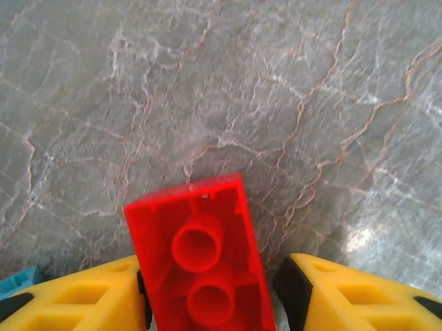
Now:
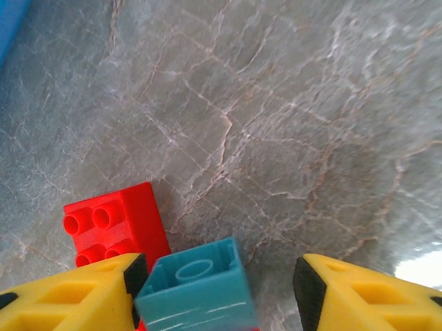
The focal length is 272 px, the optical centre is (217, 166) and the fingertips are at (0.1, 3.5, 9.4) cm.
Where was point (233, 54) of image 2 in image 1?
[24, 78]
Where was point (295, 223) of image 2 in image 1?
[110, 239]
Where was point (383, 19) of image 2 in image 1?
[150, 41]
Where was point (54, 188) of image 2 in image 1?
out of view
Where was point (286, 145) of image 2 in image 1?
[89, 164]
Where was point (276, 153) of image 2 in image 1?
[81, 172]
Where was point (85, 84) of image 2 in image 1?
out of view
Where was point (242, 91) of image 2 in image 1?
[39, 114]
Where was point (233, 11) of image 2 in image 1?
[16, 34]
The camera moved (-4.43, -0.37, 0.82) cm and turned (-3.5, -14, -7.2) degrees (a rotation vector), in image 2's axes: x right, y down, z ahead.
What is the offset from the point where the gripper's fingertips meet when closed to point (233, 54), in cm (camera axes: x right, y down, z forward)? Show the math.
Match in image 1: (24, 78)
Lens distortion: small
Corrected for the turn = (24, 78) rotated by (3.5, 14, 7.2) degrees = (119, 54)
Parallax in x = 119 - 233 = -114 px
Pixels from centre = 119 - 217 = -98 px
Depth = (focal length * move right - pixels from centre * move ahead) / parallax = (272 * (-4.43) - (-98) * 0.82) / (-114) = (-1204.96 - (-80.36)) / (-114) = -1124.6 / (-114) = 9.9 cm
Right of the camera = (x - centre x) * depth / focal length = (233 - 217) * 9.9 / 272 = 0.6 cm
Down from the camera = (y - centre y) * depth / focal length = (54 - 166) * 9.9 / 272 = -4.1 cm
Offset = (right, down, depth) - fingertips = (0.6, -4.1, 9.9) - (0.1, 3.5, 9.4) = (0.5, -7.6, 0.5) cm
Would the fingertips close on that exact spot? no
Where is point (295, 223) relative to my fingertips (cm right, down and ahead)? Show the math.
Match in image 1: (110, 239)
Lens distortion: small
Corrected for the turn = (110, 239) rotated by (3.5, 14, 7.2) degrees = (176, 208)
Parallax in x = 176 - 295 = -119 px
Pixels from centre = 176 - 217 = -41 px
Depth = (focal length * move right - pixels from centre * move ahead) / parallax = (272 * (-4.43) - (-41) * 0.82) / (-119) = (-1204.96 - (-33.62)) / (-119) = -1171.34 / (-119) = 9.8 cm
Right of the camera = (x - centre x) * depth / focal length = (295 - 217) * 9.8 / 272 = 2.8 cm
Down from the camera = (y - centre y) * depth / focal length = (223 - 166) * 9.8 / 272 = 2.1 cm
Offset = (right, down, depth) - fingertips = (2.8, 2.1, 9.8) - (0.1, 3.5, 9.4) = (2.7, -1.4, 0.4) cm
Would the fingertips close on that exact spot? maybe
